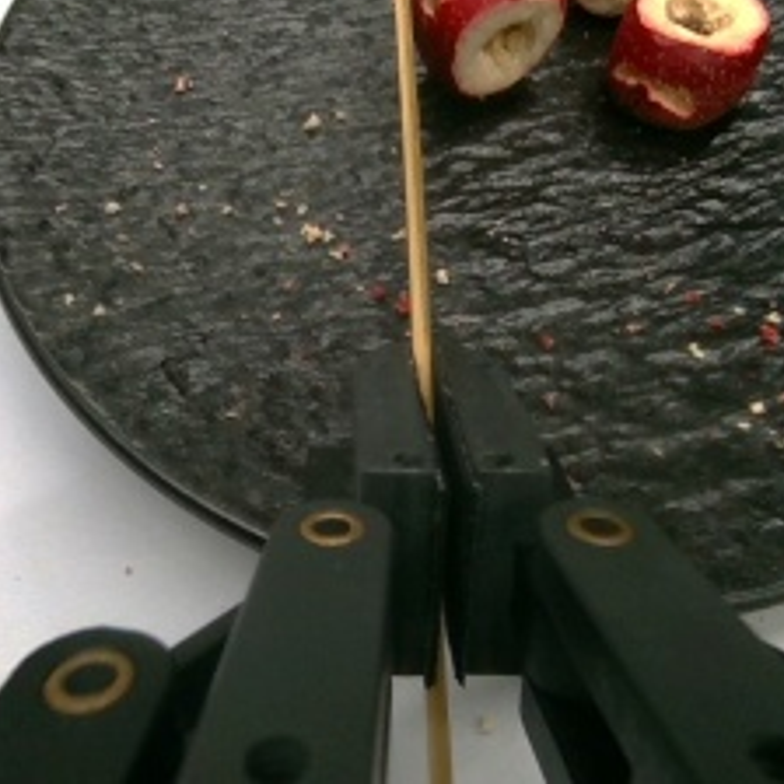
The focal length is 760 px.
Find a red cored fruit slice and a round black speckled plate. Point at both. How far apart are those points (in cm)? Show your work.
Red cored fruit slice: at (691, 40), depth ≈ 14.3 cm
Round black speckled plate: at (768, 299), depth ≈ 13.6 cm
Gap in the image plane ≈ 5.1 cm
Depth gap = 14.3 - 13.6 = 0.7 cm
Total distance = √(gap in the image plane² + depth gap²) = √(5.1² + 0.7²) = 5.1 cm
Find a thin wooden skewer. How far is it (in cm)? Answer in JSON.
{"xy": [439, 705], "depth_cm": 8.9}
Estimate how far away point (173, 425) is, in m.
0.114
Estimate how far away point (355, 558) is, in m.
0.067
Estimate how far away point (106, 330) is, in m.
0.122
